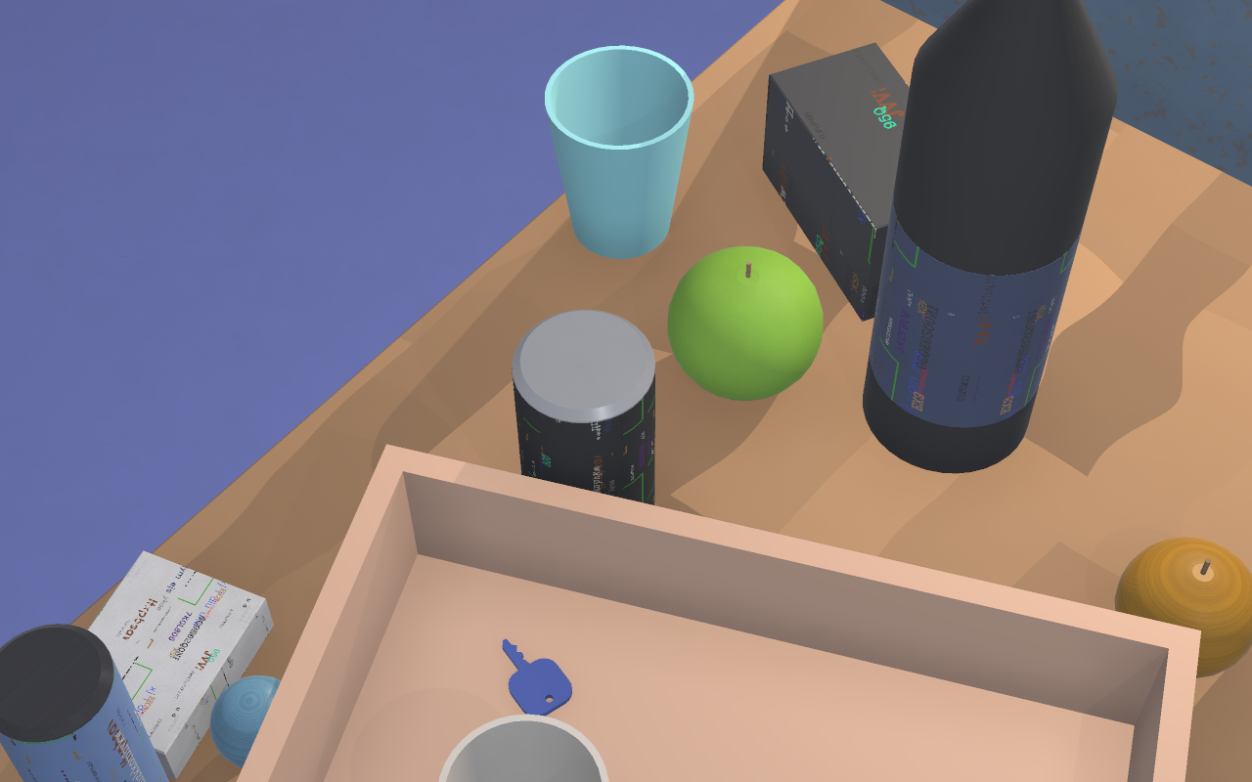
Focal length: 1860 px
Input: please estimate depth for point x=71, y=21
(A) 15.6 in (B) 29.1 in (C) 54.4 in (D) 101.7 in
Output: (D)
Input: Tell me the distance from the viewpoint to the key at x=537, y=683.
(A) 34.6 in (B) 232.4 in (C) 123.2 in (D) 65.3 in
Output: (A)
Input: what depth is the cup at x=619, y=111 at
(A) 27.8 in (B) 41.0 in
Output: (B)
